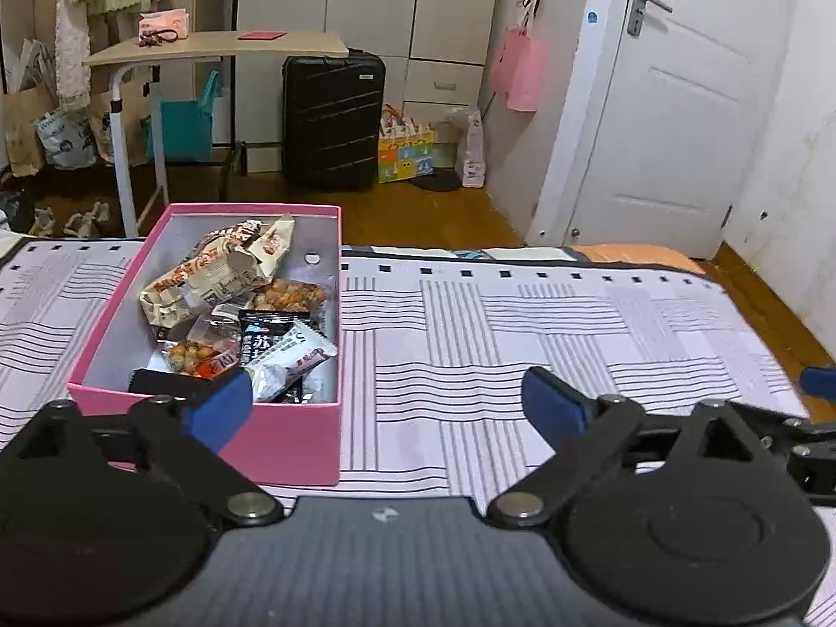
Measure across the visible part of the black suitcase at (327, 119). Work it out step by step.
True span: about 35.6 cm
Edge pixels: (282, 119), (380, 119)
Span in pixels = 380 - 282 = 98 px
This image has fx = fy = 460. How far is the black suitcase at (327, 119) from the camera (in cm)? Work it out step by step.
Distance from the camera = focal length * true span / span in pixels = 460 * 35.6 / 98 = 167.1 cm
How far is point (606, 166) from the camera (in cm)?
140.2
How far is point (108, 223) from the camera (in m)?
1.378
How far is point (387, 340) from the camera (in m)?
0.493
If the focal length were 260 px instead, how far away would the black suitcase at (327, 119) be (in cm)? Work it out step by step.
Distance from the camera = focal length * true span / span in pixels = 260 * 35.6 / 98 = 94.4 cm
